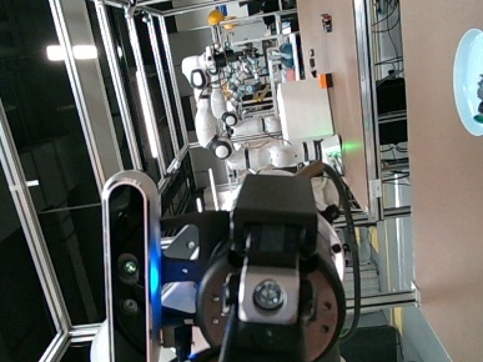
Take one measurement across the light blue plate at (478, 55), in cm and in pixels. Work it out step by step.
Real span ≈ 17.7 cm
Edges: (481, 30), (481, 135)
Apparent span = 135 - 30 = 105 px
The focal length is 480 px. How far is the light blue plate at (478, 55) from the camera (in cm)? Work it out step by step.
Distance = focal length * real span / apparent span = 480 * 17.7 / 105 = 80.9 cm
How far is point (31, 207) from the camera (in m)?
1.509
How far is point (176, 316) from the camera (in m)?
0.277
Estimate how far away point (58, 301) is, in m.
1.607
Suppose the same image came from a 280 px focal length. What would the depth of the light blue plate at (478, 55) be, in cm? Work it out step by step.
Distance = focal length * real span / apparent span = 280 * 17.7 / 105 = 47.2 cm
